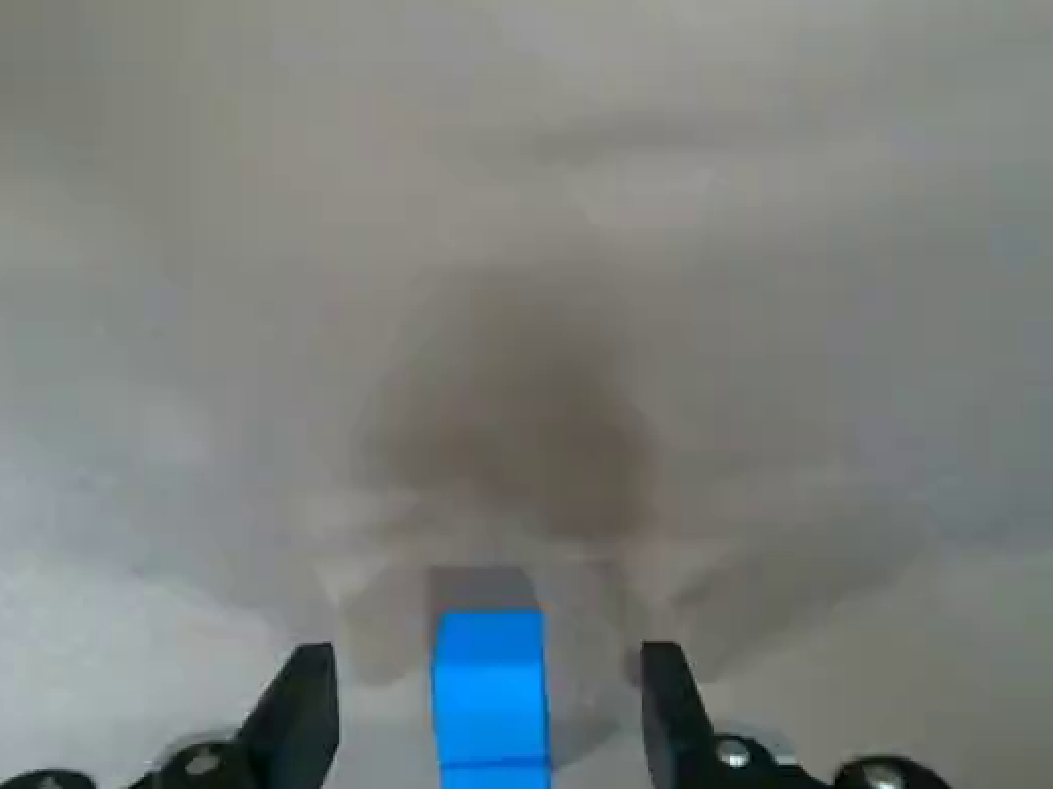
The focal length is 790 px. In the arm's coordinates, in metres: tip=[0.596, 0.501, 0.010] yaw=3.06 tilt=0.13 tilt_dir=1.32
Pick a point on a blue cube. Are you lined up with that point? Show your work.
Blue cube: pixel (490, 733)
Going straight down, the gripper lands at: (494, 665)
Gap right in the picture ~ 0.000 m
Gap up in the picture ~ -0.001 m
Picture right, in the arm's axes = (cos(yaw), sin(yaw)) = (cos(3.06), sin(3.06)) = (-0.997, 0.082)
Picture up, in the arm's axes = (-sin(yaw), cos(yaw)) = (-0.082, -0.997)
Move = gap right * picture right + gap up * picture up = 0.000 * (-0.997, 0.082) + (-0.001) * (-0.082, -0.997) = (0.000, 0.001) m
New position = tip + move = (0.596, 0.501) + (0.000, 0.001) = (0.596, 0.502) m
Distance to move = sqrt(0.000**2 + 0.001**2) = 0.001 m
Lined up (within 0.02 m)? 0.001 < 0.02, so yes
